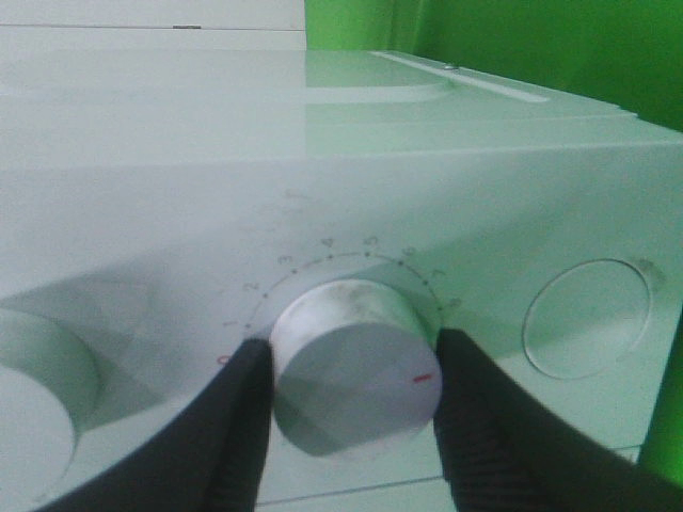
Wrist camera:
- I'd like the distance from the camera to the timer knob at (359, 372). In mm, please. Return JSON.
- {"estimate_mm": 109}
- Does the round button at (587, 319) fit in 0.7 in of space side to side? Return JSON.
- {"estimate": false}
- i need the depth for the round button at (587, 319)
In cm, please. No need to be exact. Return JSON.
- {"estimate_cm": 14}
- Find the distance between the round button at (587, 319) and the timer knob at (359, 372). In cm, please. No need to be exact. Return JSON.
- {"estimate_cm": 6}
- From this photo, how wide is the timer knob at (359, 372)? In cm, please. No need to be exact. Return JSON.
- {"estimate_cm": 3}
